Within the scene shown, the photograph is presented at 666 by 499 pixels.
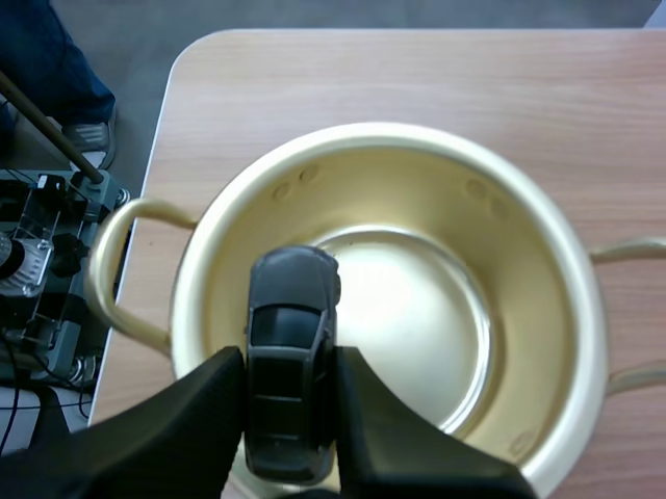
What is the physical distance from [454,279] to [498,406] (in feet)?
0.233

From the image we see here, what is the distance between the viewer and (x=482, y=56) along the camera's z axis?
30.4 centimetres

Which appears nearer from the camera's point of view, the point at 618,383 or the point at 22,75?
the point at 618,383

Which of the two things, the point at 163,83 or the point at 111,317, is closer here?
the point at 111,317

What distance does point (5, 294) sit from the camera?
67.8 centimetres

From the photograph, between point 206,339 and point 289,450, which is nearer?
point 289,450

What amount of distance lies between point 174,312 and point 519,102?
0.268 m

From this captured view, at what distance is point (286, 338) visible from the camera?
0.105 metres

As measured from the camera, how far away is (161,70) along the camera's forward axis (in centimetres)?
135.9

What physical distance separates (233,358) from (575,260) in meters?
0.136

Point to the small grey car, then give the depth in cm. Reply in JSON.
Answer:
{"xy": [292, 333], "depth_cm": 10.5}

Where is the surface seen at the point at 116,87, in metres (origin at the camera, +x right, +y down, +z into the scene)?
(-0.727, -0.551, 1.324)

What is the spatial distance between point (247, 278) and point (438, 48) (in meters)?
0.236

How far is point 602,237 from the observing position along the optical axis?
24.2 centimetres

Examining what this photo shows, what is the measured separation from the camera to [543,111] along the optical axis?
0.925 feet

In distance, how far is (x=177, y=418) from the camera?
0.240ft

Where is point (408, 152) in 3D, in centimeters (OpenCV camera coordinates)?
(3.5, -4.9, 19.3)

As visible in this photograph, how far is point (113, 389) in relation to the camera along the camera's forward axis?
208mm

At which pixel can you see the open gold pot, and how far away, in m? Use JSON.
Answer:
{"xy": [416, 167], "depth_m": 0.199}
